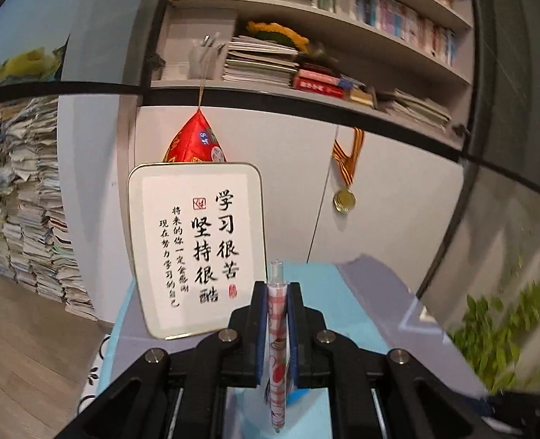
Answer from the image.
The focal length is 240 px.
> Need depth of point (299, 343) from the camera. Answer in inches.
Approx. 3.0 inches.
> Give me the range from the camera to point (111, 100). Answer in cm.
Approx. 42.0 centimetres.
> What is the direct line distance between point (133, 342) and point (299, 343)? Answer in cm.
Approx. 30.8 centimetres.
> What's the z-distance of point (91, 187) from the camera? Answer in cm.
Approx. 50.3 centimetres.
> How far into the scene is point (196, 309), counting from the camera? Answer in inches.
Approx. 12.2 inches.
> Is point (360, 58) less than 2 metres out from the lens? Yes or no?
Yes.
